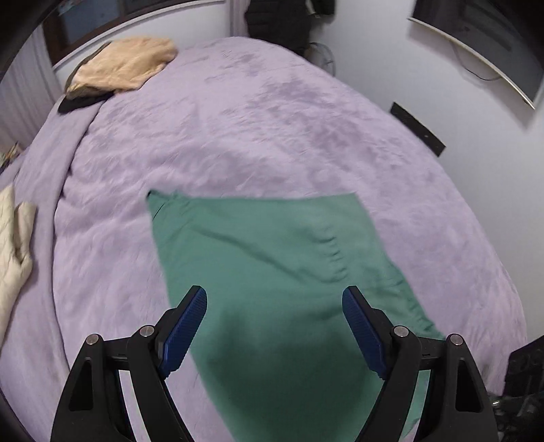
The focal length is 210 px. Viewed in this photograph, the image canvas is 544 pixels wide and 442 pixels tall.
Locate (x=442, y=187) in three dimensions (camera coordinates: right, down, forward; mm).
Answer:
(327, -86, 300)

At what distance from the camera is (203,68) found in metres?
0.518

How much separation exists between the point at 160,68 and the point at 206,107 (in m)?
0.498

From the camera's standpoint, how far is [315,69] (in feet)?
1.599

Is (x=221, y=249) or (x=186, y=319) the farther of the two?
(x=221, y=249)

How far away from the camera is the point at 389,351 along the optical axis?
2.42 inches

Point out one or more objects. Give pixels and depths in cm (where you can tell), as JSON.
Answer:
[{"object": "lilac bedspread", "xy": [238, 119], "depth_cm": 36.1}, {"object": "wall screen", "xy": [482, 43]}, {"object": "cream cloth", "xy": [13, 244]}, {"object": "green garment", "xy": [272, 272], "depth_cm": 20.6}, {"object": "tan garment", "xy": [122, 65]}]

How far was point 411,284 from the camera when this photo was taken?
0.738ft

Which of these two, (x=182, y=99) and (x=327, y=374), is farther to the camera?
(x=182, y=99)

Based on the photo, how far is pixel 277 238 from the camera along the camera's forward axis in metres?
0.224

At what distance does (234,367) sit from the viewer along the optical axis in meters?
0.165

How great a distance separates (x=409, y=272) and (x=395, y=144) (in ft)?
0.839

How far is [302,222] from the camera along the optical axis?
23.6cm

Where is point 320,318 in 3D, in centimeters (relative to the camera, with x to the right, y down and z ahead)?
(4.5, 8.4, 18.7)

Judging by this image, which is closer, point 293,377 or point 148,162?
point 293,377

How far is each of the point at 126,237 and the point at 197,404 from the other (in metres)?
0.214

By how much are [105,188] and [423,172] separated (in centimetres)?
59.4

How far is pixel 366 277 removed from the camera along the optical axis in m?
0.211
